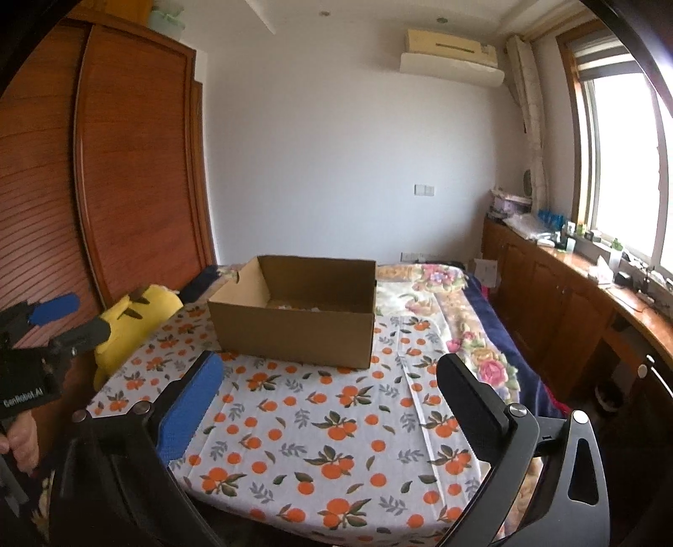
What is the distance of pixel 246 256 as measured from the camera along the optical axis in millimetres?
2411

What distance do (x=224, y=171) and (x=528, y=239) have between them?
8.150ft

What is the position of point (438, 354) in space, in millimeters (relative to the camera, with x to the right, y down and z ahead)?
(215, 151, 465)

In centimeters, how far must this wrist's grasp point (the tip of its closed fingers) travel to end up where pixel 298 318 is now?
29.2

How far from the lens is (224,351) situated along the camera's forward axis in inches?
19.28

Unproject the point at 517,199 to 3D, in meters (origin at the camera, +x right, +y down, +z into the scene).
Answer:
(1.496, -0.629, 1.585)

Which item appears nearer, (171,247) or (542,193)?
(171,247)

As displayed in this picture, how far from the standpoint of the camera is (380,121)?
1.777 metres

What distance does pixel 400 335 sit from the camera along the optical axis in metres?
0.531

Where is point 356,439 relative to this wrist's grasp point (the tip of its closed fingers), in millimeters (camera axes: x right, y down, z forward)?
(37, 191, 187)

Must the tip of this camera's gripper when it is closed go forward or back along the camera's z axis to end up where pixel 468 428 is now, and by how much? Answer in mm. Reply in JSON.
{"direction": "back", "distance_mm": 55}

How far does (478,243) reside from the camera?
2.071 m

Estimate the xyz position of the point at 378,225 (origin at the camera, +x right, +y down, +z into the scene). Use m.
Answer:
(0.416, -0.448, 2.143)

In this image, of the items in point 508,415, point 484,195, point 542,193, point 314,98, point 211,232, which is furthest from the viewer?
point 211,232

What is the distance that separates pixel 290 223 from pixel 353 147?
0.843 metres

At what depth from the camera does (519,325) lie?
1398mm

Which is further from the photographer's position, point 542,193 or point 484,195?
point 484,195

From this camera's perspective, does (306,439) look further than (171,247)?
No

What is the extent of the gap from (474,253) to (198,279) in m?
2.213

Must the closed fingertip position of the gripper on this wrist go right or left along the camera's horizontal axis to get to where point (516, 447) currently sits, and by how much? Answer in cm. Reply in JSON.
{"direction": "right", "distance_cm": 5.2}

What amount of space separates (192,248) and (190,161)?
47.3 centimetres

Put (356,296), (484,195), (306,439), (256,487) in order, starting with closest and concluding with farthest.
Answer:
(256,487), (306,439), (356,296), (484,195)

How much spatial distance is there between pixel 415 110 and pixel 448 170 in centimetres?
57.3

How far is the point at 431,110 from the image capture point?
1671mm

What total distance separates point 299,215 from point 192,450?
2071 mm

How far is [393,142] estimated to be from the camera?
72.41 inches

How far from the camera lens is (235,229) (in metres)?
2.305
